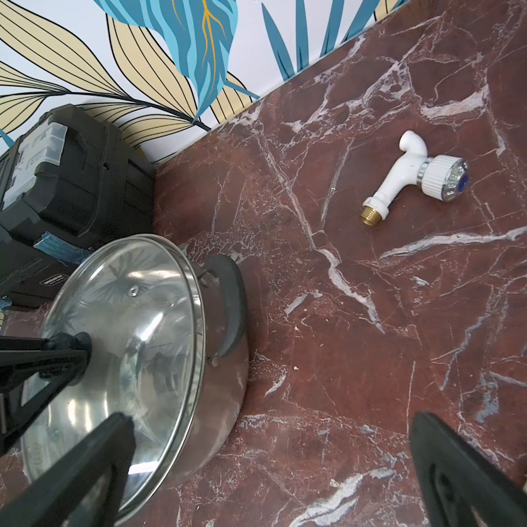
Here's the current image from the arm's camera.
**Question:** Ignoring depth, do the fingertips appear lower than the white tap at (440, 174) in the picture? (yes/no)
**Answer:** Yes.

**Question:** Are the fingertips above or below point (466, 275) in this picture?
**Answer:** In the picture, the fingertips are below point (466, 275).

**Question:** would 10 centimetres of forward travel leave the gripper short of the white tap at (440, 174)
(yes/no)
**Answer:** Yes

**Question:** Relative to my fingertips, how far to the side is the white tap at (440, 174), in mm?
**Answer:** 160 millimetres to the right, more or less.

